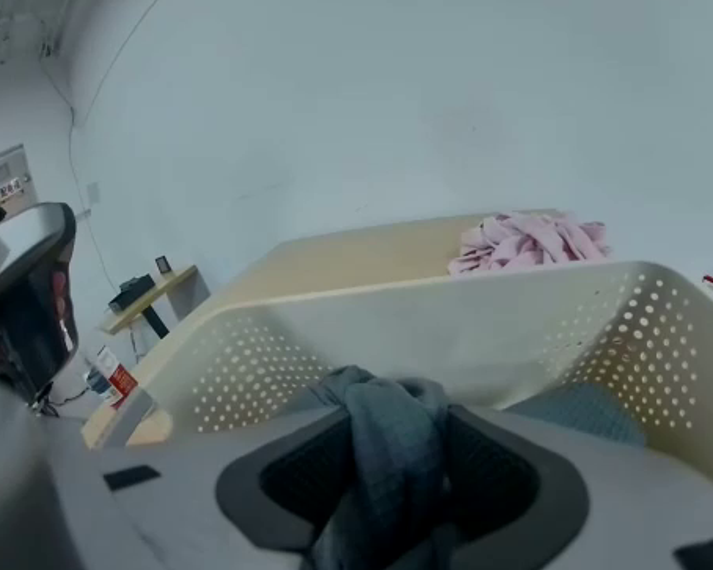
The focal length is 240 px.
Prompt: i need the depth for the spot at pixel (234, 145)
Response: 86.3 cm

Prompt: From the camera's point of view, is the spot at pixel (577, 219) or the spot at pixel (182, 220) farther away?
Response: The spot at pixel (182, 220)

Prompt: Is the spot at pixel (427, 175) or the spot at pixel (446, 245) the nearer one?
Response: The spot at pixel (446, 245)

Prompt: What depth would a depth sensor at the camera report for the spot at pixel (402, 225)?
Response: 76.4 cm

